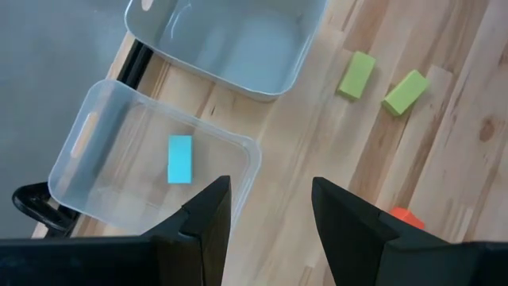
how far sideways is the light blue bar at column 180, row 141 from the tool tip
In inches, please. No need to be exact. left 4
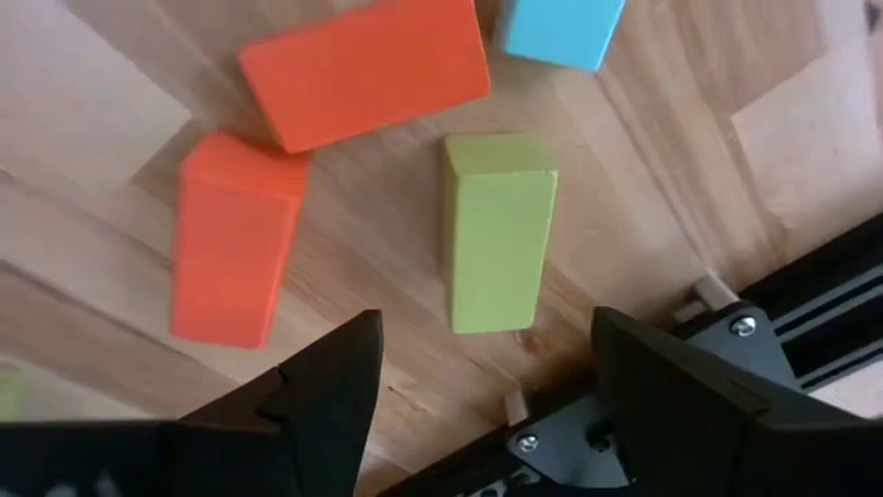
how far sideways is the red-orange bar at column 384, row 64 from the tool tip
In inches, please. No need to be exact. left 1
